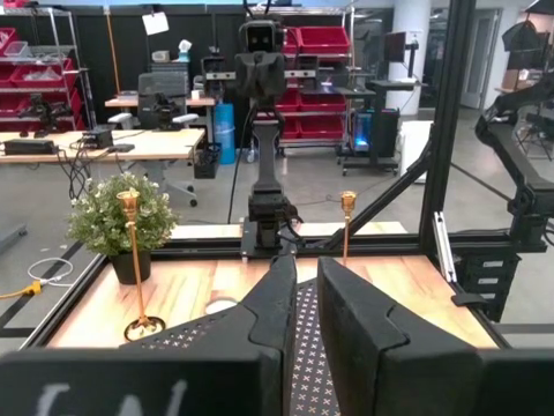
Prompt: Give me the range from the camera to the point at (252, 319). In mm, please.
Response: 68 millimeters.

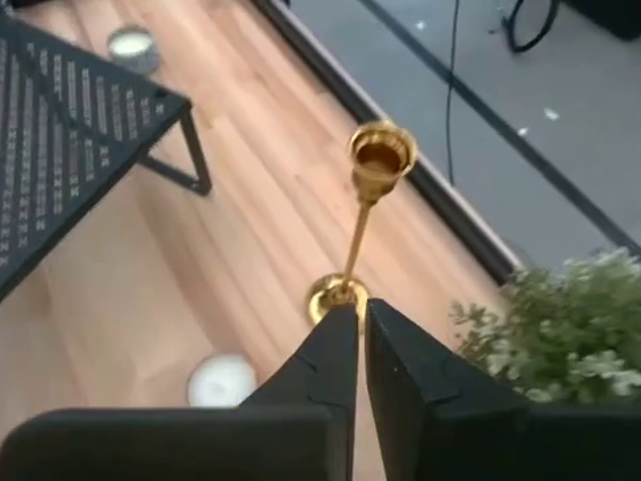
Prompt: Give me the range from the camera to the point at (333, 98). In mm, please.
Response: 560 millimeters.

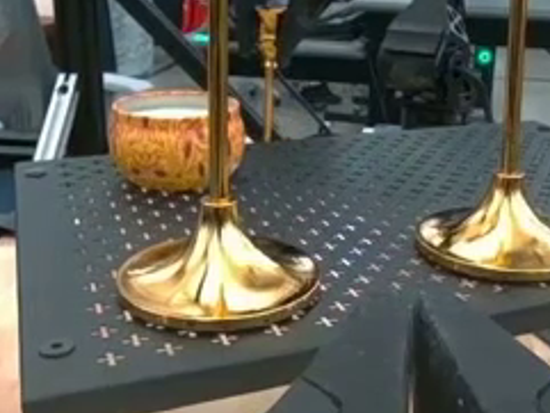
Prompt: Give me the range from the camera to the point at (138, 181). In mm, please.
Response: 343 millimeters.

